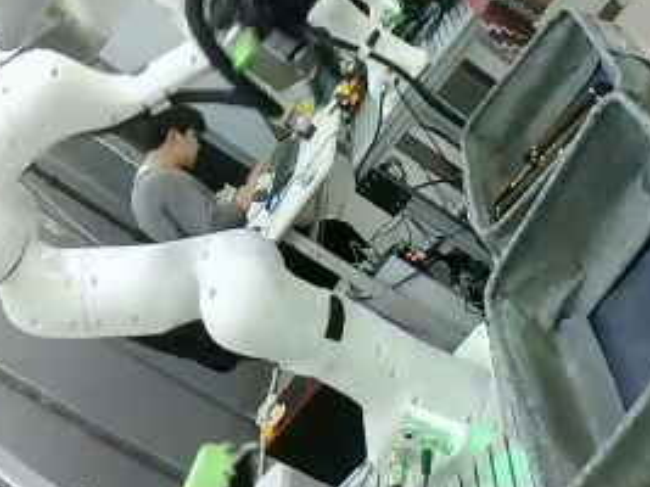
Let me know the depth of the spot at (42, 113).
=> Looks like 38.9 inches.
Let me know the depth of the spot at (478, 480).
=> Looks like 40.4 inches.
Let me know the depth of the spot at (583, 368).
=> Looks like 27.9 inches.
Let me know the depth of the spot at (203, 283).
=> Looks like 41.7 inches.
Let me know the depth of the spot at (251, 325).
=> Looks like 41.1 inches.
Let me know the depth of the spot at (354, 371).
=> Looks like 43.4 inches.
